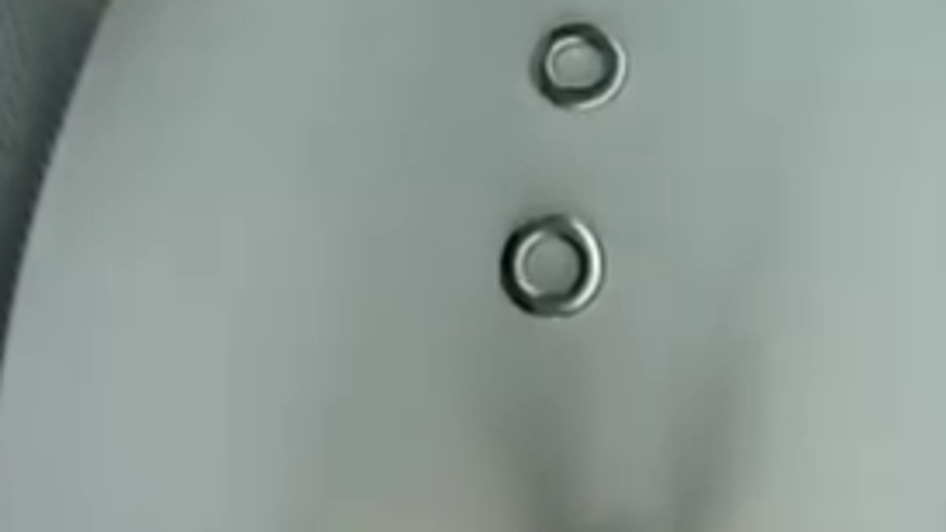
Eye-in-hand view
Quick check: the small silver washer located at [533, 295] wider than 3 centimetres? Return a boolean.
false
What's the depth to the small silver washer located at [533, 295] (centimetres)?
The depth is 13.5 centimetres.
